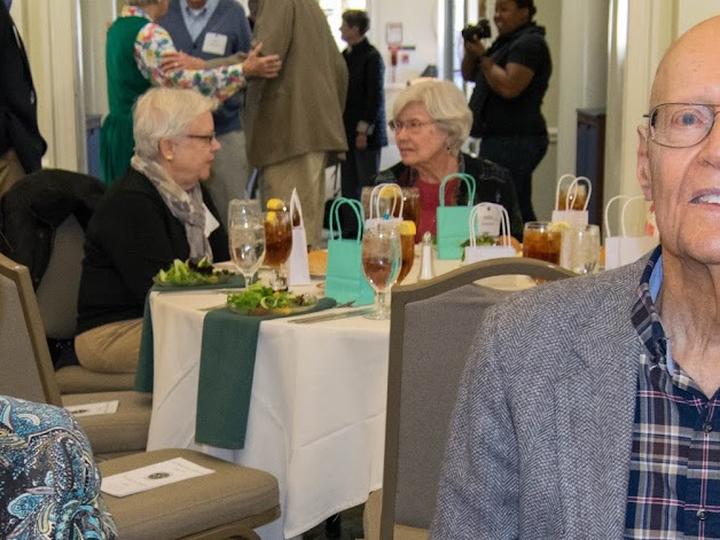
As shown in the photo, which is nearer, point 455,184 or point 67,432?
point 67,432

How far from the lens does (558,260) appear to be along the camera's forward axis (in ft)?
10.4

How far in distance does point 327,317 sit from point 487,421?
1444 millimetres

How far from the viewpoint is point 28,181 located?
156 inches

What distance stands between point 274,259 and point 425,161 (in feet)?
4.22

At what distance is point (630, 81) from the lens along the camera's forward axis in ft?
21.4

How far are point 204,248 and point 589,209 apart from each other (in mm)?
5114

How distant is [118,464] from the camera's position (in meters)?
2.66

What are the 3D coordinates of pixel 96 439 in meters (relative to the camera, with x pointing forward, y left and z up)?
(3.08, 0.69, -0.44)

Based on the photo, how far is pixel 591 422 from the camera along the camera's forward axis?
54.5 inches

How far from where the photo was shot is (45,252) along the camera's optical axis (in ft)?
12.9

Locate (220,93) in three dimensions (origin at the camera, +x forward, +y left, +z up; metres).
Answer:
(5.75, 0.68, 0.86)

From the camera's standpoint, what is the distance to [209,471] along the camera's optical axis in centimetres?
265

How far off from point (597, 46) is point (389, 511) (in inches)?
282

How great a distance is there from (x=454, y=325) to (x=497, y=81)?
15.2 feet

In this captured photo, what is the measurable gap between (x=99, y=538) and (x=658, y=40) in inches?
221

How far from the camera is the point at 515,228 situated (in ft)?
14.0

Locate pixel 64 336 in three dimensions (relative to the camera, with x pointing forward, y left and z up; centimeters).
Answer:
(395, 99, -22)

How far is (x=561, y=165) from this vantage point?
928cm

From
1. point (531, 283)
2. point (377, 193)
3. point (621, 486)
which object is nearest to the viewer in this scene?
point (621, 486)

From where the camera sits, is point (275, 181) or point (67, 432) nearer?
point (67, 432)

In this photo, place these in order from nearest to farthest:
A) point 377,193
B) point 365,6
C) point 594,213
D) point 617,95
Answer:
point 377,193
point 617,95
point 594,213
point 365,6

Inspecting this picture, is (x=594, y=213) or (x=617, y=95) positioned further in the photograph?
(x=594, y=213)
